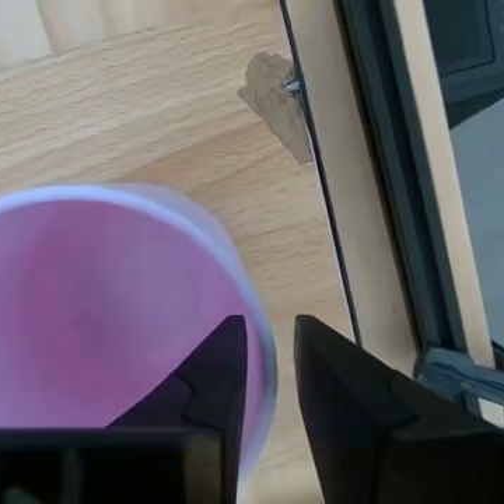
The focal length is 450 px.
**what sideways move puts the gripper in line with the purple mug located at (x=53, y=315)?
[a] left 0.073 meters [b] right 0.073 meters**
[a] left 0.073 meters

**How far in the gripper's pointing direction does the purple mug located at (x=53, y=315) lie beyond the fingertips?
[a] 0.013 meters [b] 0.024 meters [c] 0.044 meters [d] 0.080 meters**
[c] 0.044 meters

